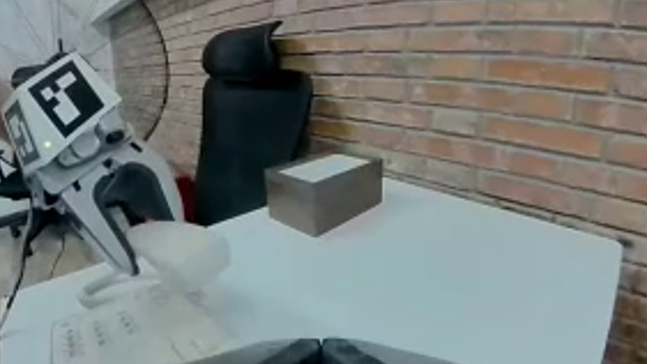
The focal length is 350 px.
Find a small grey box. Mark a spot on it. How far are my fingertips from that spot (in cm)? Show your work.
Where the fingertips would meet: pixel (296, 335), depth ≈ 10.7 cm
Small grey box: pixel (314, 196), depth ≈ 57.7 cm
Ahead = object depth − fingertip depth = 57.7 − 10.7 = 47.0 cm
Right of the fingertips ≈ 0.0 cm
Down from the fingertips ≈ -1.1 cm
Distance = √(ahead² + right² + down²) = √(47.0² + 0.0² + (-1.1)²) = 47.0 cm
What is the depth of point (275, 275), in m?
0.49
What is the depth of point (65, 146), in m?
0.25
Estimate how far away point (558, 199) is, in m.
0.61
